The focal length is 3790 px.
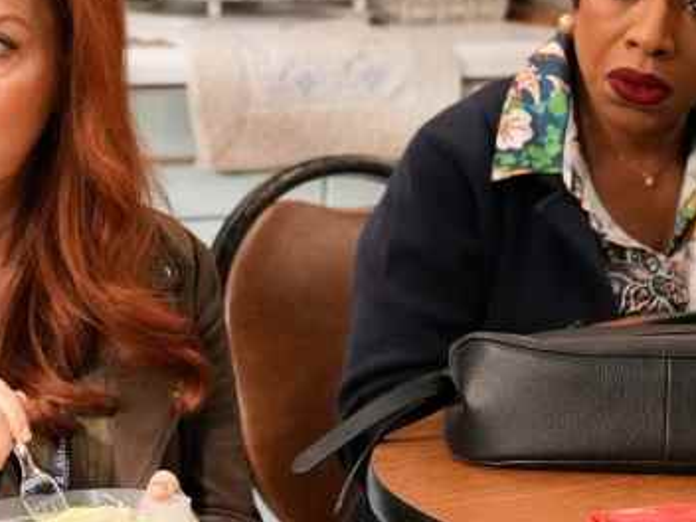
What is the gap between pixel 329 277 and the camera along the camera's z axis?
3.73 meters

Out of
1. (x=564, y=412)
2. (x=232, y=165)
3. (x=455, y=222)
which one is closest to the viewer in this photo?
(x=564, y=412)

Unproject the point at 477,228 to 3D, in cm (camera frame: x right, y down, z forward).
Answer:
(11, -3, 328)

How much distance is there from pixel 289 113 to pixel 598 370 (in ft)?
7.31

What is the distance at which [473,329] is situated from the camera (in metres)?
3.27

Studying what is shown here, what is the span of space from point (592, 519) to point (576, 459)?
9.0 inches

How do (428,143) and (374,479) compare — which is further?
(428,143)

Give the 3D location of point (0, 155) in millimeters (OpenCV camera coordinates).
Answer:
(-253, -77, 2762)

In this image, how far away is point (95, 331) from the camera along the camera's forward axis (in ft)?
9.26

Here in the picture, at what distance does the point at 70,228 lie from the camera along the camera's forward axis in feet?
9.31

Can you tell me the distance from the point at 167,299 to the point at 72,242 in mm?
96

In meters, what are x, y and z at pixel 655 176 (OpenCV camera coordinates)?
(0.28, -0.08, 3.44)

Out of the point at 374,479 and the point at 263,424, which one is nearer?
the point at 374,479

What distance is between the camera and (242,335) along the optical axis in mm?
3636

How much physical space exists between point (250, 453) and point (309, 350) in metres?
0.13

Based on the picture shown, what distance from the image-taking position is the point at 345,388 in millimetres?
3180

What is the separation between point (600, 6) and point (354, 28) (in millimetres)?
1890

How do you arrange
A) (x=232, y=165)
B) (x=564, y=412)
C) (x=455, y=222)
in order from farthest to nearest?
(x=232, y=165) > (x=455, y=222) > (x=564, y=412)

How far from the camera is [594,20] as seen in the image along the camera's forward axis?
10.9 feet

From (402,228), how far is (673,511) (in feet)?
2.42

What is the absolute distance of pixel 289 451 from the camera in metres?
3.62

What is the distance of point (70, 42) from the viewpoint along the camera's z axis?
2.83m

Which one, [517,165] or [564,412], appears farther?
[517,165]
